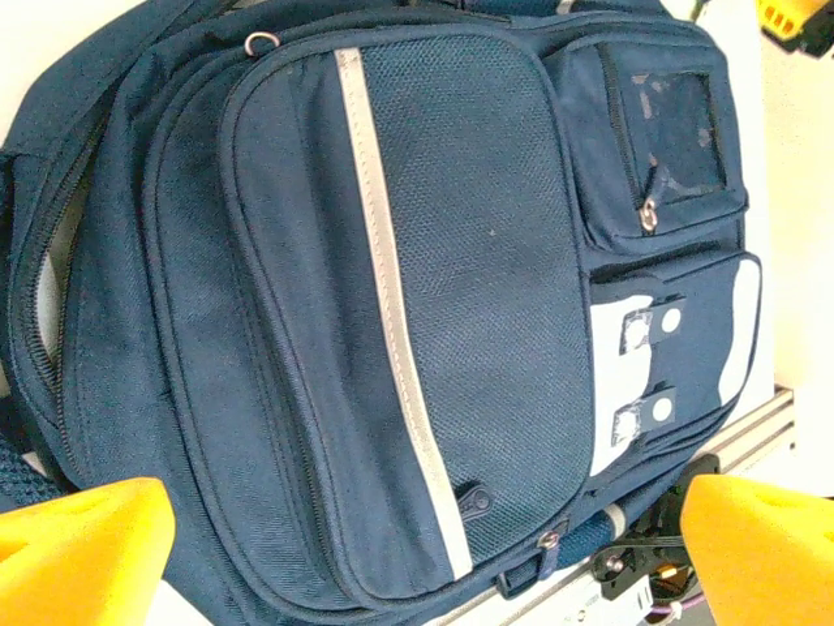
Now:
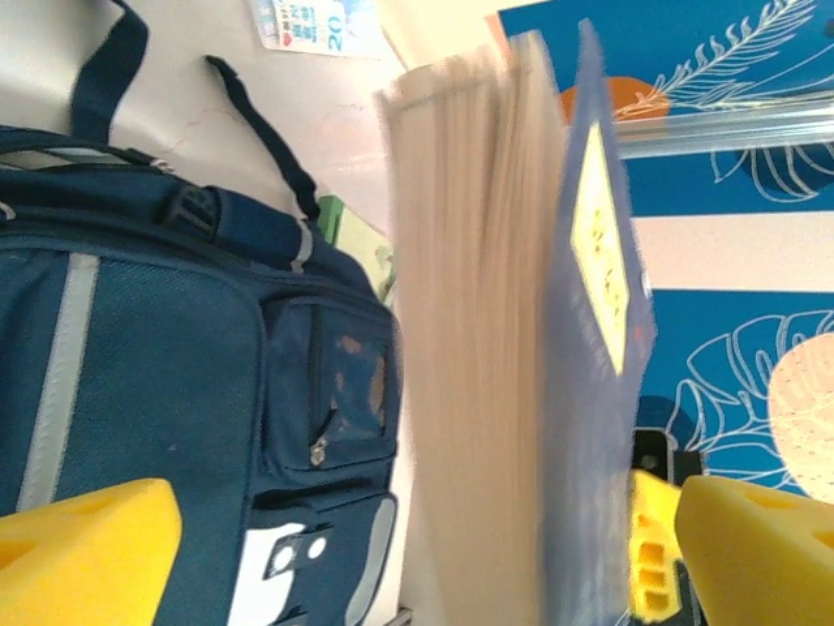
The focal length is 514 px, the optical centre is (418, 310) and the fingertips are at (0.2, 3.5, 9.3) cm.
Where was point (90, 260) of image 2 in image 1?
[352, 53]
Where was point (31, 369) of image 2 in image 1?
[343, 174]
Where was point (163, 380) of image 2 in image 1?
[461, 165]
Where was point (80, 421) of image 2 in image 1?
[400, 218]
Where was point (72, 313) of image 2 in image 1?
[356, 111]
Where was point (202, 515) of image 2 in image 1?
[542, 294]
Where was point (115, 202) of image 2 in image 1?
[357, 0]
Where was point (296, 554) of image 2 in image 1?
[649, 329]
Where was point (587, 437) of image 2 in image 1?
out of view
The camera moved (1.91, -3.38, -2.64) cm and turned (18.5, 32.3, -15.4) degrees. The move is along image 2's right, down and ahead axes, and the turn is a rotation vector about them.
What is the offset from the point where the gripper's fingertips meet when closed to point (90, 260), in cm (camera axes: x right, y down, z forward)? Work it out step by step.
Match in image 1: (352, 53)
Lens distortion: small
Corrected for the turn = (352, 53) rotated by (-18.5, -32.3, 15.4) degrees = (92, 156)
Shift in y = 156 - 260 = -104 px
Pixels from centre = 156 - 310 = -154 px
Depth = (focal length × move down - pixels from centre × move ahead) / shift = (514 × (-3.38) - (-154) × (-2.64)) / (-104) = (-1737.32 - 406.56) / (-104) = -2143.88 / (-104) = 20.6 cm
Right of the camera ≈ -13.3 cm
Down from the camera ≈ -2.0 cm
From the fingertips = (right, down, depth) - fingertips = (-13.3, -2.0, 20.6) - (0.2, 3.5, 9.3) = (-13.5, -5.5, 11.3) cm
Would closing now pinch that exact spot? no
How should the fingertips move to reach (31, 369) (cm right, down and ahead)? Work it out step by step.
Match in image 1: (343, 174)
Lens distortion: small
Corrected for the turn = (343, 174) rotated by (-18.5, -32.3, 15.4) degrees = (22, 268)
Shift in y = 268 - 369 = -101 px
Pixels from centre = 268 - 310 = -42 px
Depth = (focal length × move down - pixels from centre × move ahead) / shift = (514 × (-3.38) - (-42) × (-2.64)) / (-101) = (-1737.32 - 110.88) / (-101) = -1848.2 / (-101) = 18.3 cm
Right of the camera ≈ -13.9 cm
Down from the camera ≈ 2.2 cm
From the fingertips = (right, down, depth) - fingertips = (-13.9, 2.2, 18.3) - (0.2, 3.5, 9.3) = (-14.1, -1.3, 9.0) cm
Would closing now pinch that exact spot? no
